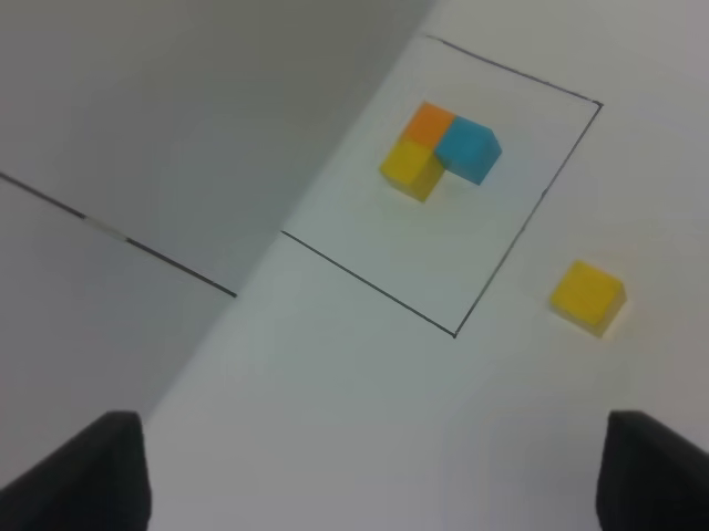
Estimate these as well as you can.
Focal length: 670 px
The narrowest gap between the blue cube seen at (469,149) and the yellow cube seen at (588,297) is 12.9 centimetres.
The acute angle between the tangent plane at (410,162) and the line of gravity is 89 deg.
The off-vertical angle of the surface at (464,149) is 88 deg.
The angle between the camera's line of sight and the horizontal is 59 deg.
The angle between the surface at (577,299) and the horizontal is 2 deg.
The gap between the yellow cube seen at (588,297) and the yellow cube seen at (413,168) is 16.3 centimetres.
